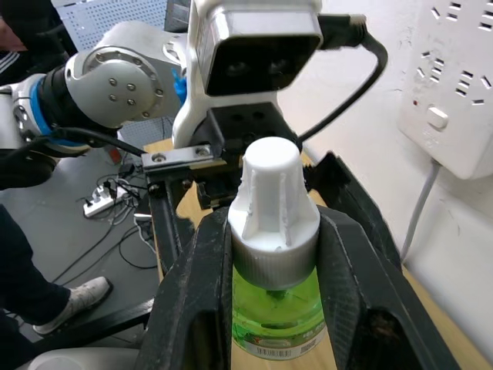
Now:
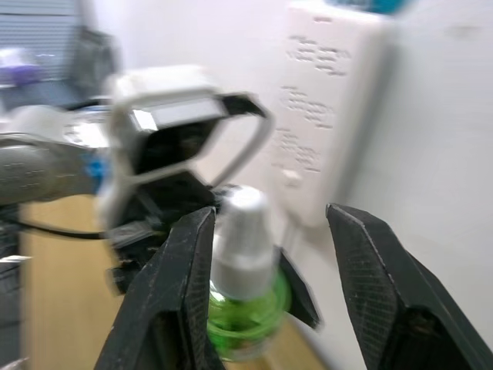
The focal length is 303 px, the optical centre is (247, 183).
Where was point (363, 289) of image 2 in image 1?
on the gripper
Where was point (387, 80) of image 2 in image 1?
out of view
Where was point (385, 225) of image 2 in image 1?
on the gripper
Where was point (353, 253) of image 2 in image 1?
on the gripper
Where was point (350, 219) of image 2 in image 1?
on the gripper
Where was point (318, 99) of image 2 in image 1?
out of view
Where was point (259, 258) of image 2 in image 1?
moved
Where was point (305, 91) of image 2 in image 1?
out of view
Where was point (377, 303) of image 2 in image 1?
on the gripper
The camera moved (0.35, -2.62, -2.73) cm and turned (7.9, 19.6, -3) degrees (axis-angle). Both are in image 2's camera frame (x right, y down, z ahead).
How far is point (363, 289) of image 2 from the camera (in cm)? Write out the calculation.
Match in image 1: it moves with the camera, so can't triangulate
Depth by eye: about 7.3 cm
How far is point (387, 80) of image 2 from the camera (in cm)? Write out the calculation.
Match in image 1: out of view, so can't triangulate
Depth by eye: about 22.1 cm
